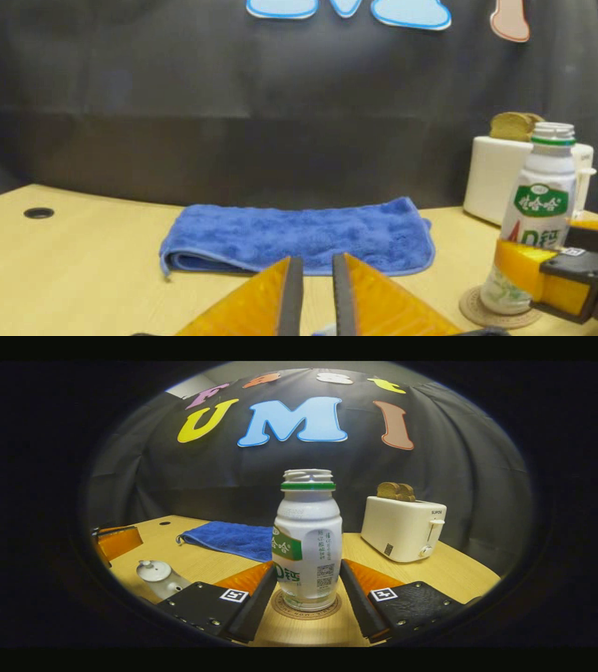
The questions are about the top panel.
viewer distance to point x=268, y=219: 522mm
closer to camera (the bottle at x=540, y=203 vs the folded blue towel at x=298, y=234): the bottle
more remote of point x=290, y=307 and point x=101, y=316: point x=101, y=316
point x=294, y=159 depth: 616mm
